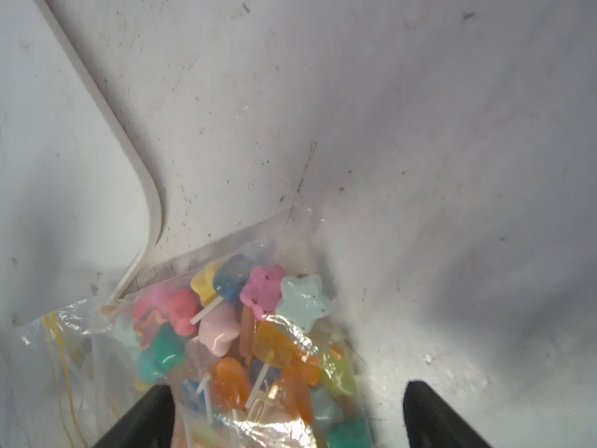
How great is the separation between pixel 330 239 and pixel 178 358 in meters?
0.10

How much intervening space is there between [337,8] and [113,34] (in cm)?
13.9

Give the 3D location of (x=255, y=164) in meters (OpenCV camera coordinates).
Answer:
(-0.021, -0.026, 0.142)

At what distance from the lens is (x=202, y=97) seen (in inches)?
5.89

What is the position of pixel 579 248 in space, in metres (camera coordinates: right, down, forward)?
(0.085, 0.007, 0.094)

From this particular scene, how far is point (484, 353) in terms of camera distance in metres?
0.11

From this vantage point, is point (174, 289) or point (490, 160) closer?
point (490, 160)

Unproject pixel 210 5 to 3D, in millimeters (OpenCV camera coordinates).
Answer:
(-41, -95, 139)

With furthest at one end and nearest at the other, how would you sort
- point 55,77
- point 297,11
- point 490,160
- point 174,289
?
point 55,77, point 174,289, point 297,11, point 490,160

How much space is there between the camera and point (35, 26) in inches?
8.01

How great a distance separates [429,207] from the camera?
0.11 meters

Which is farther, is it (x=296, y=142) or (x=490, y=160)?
(x=296, y=142)

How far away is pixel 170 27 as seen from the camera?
0.15 metres

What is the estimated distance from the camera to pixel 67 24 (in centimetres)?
19.0

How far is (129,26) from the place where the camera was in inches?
6.49

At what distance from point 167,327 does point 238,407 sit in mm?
57

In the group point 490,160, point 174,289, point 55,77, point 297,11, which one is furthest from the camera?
point 55,77

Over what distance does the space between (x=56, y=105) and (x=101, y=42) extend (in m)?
0.07

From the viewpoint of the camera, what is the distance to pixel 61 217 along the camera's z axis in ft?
0.77

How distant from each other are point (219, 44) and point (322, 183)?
0.08 metres

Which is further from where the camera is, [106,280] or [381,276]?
[106,280]

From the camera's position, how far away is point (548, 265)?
98 mm

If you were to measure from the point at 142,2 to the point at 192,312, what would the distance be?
0.16m
